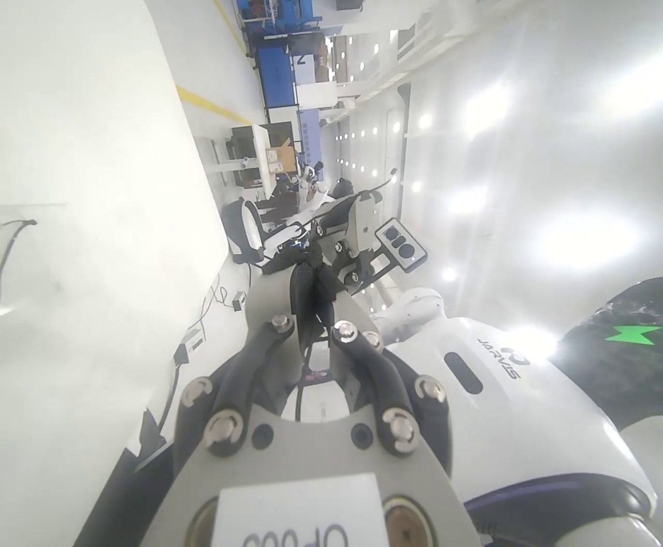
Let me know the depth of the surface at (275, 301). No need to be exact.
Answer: approx. 11 cm
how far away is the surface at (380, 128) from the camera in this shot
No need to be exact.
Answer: approx. 622 cm
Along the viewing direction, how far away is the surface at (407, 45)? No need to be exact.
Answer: approx. 473 cm
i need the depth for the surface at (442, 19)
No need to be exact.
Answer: approx. 401 cm
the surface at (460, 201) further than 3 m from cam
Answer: yes
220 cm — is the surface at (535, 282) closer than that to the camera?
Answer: no
